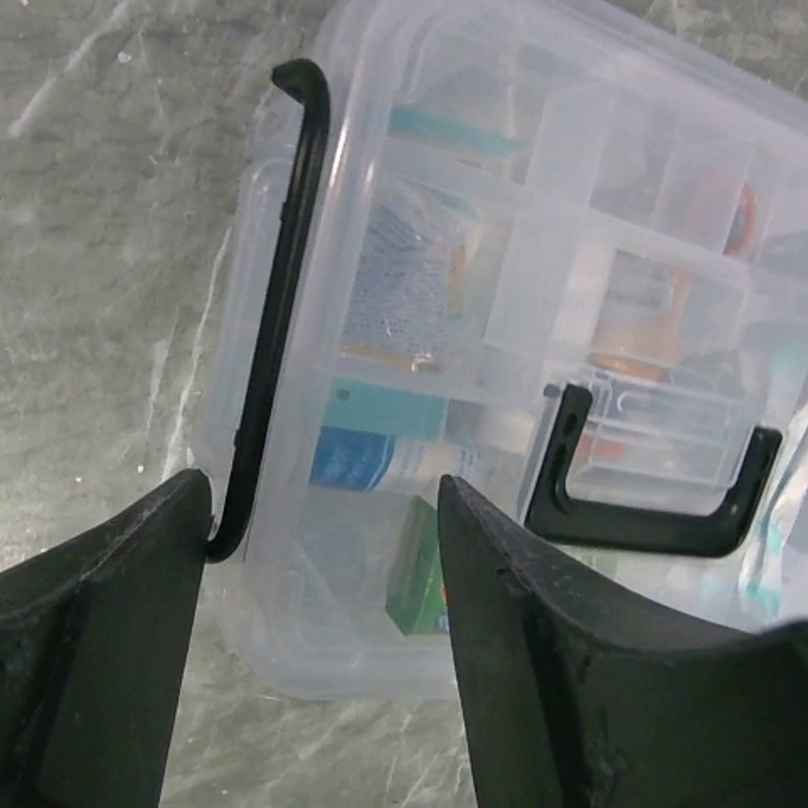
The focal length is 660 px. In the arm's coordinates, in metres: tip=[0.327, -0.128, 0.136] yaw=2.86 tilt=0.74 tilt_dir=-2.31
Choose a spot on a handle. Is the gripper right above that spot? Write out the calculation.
Handle: pixel (558, 517)
Spot straight below the gripper: (241, 391)
Offset right in the image ≈ 0.051 m
Offset up in the image ≈ -0.012 m
Image right, in the arm's axes = (cos(yaw), sin(yaw)) = (cos(2.86), sin(2.86)) = (-0.961, 0.278)
Image up, in the arm's axes = (-sin(yaw), cos(yaw)) = (-0.278, -0.961)
Move = offset right × image right + offset up × image up = 0.051 × (-0.961, 0.278) + (-0.012) × (-0.278, -0.961) = (-0.046, 0.026) m
Goal = tip + move = (0.327, -0.128) + (-0.046, 0.026) = (0.281, -0.102) m
Distance to move = √((-0.046)² + 0.026²) = 0.053 m
Lined up (within 0.02 m)? 0.053 ≥ 0.02, so no
